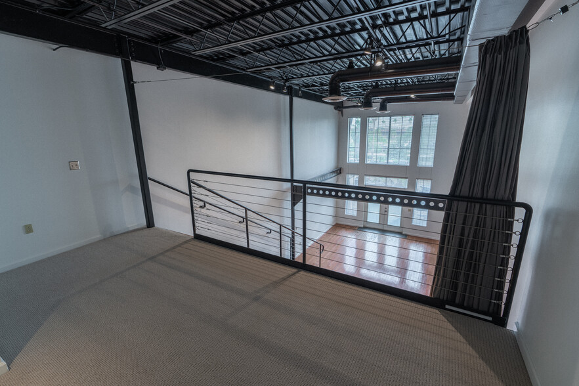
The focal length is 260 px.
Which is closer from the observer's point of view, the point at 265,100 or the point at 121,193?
the point at 121,193

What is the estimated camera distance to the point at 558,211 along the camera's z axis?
4.64 feet

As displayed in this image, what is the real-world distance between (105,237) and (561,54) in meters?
4.96

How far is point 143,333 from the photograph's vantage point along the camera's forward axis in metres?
1.83

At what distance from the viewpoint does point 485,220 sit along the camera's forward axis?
6.09 ft

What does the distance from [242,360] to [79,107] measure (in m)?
3.46

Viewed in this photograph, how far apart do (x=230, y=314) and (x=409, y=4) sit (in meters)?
3.33

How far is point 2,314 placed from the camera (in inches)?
80.9

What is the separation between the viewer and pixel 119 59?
138 inches

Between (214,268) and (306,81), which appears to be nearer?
(214,268)

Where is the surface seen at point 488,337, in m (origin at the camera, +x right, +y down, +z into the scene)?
(1.35, 0.98, 1.76)

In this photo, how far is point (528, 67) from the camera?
5.24ft

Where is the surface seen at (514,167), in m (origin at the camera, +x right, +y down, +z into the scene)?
(1.50, -0.17, 1.72)

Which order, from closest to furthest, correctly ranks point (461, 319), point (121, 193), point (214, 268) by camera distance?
point (461, 319) < point (214, 268) < point (121, 193)

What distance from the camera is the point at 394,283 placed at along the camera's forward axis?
7137 mm

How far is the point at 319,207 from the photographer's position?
9.89 m

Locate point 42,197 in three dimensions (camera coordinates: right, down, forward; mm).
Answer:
(-2814, 56, 2951)

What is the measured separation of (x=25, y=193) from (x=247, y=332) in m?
2.92

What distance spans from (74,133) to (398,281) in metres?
7.66

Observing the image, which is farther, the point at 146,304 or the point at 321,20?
the point at 321,20

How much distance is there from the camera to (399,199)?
7.26ft

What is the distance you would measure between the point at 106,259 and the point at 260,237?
418cm

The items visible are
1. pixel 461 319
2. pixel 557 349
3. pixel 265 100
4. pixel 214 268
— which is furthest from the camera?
pixel 265 100
